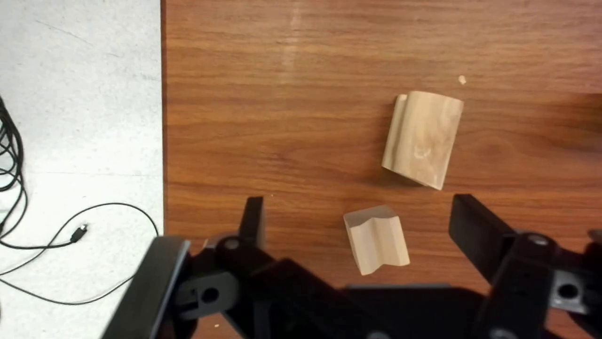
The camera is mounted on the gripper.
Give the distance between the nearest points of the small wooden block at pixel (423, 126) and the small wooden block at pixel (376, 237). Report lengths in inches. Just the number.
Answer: 0.9
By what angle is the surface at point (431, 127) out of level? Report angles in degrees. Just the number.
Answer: 6
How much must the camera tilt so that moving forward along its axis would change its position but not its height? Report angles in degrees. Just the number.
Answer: 82
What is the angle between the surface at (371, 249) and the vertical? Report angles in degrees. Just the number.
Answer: 69
